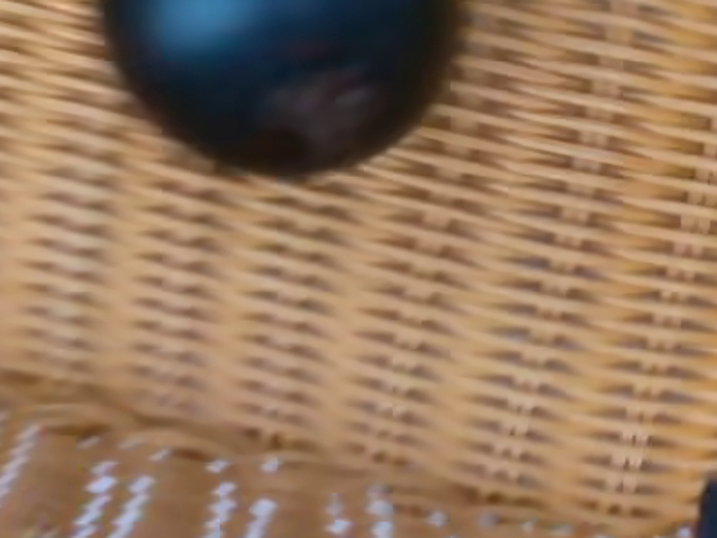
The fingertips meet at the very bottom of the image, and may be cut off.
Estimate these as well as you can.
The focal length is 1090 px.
[request] I need to line up with the orange-tan basket near (123,450). How far sideways (cm)? Use signs: + is left.
[reply] 3.5
[request] How far back from the lens is the orange-tan basket near (123,450) (cm)?
[reply] 24.7
